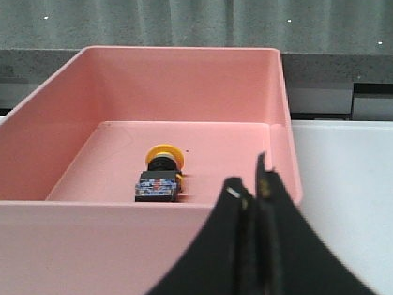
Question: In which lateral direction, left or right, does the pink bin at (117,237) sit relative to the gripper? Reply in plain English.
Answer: Relative to the end effector, the pink bin at (117,237) falls on the left.

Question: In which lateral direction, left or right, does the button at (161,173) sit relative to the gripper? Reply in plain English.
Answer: Relative to the end effector, the button at (161,173) falls on the left.

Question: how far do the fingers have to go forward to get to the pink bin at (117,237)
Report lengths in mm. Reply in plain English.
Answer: In the pointing direction, the distance still to close between the jaws and the pink bin at (117,237) is 141 mm.

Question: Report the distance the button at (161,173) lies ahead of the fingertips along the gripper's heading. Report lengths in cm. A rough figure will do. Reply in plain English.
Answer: The gripper's remaining advance to be level with the button at (161,173) is 27 cm.

